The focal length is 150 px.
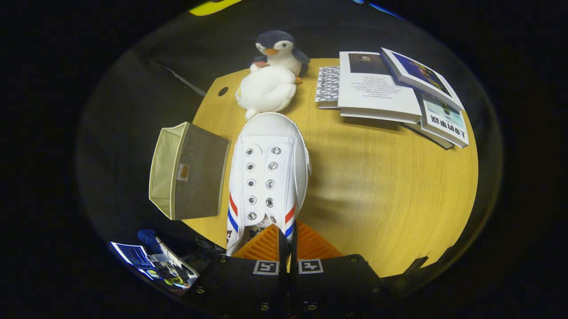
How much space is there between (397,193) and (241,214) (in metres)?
0.309

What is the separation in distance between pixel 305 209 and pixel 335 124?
0.776 feet

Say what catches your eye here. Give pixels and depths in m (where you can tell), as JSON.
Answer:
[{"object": "wooden table", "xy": [377, 185], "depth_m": 0.269}, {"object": "white plush toy", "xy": [266, 91], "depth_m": 0.291}, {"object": "white sneaker", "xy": [268, 177], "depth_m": 0.123}, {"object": "penguin plush", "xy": [279, 50]}, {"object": "fabric storage box", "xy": [189, 170], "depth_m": 0.288}]

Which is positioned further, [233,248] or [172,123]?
[172,123]

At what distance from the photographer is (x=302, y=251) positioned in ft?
0.285

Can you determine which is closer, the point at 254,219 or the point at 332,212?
the point at 254,219

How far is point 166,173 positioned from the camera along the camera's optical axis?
35.4cm

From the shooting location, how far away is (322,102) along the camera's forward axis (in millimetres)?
305

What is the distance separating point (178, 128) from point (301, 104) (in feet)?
1.106

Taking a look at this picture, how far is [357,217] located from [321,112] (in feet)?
0.978

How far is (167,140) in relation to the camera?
34.6 cm

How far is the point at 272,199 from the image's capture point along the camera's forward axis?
0.120 metres

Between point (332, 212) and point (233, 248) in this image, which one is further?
point (332, 212)

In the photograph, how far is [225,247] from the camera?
364 mm

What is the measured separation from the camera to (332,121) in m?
0.326

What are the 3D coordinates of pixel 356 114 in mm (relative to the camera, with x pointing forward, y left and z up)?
(248, -131, 115)

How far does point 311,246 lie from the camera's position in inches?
3.65

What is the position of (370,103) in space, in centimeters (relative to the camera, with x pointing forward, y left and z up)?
(21.7, -15.0, 13.3)
